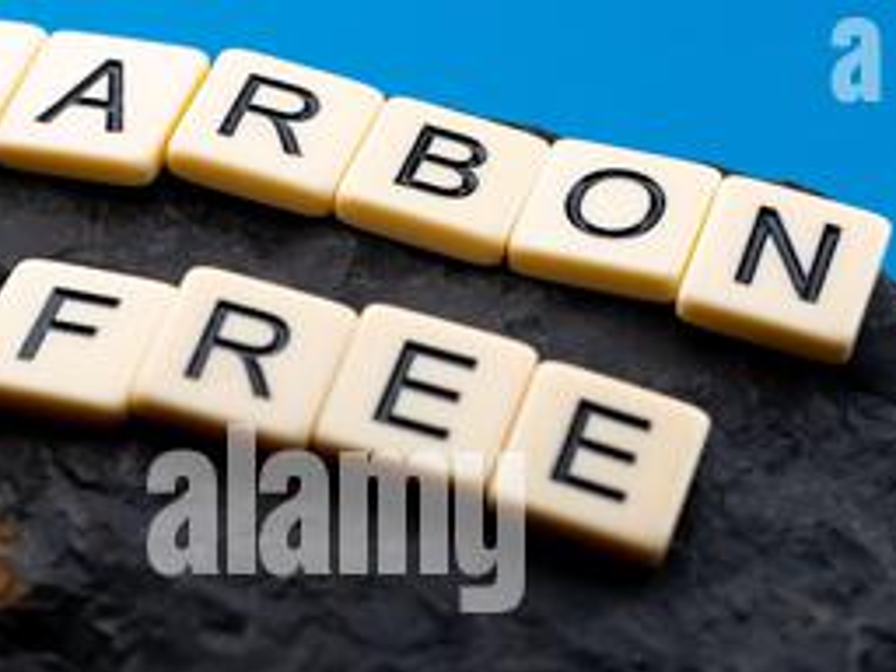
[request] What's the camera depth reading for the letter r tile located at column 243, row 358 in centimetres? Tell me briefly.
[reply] Maybe 32.2 centimeters.
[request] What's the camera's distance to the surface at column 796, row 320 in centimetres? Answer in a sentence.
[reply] It's about 33.1 centimeters away.
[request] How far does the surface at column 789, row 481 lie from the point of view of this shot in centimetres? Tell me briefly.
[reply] Close to 32.7 centimeters.
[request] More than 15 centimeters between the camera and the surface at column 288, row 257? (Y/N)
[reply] Y
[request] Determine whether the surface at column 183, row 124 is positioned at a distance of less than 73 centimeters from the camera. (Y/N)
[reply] Y
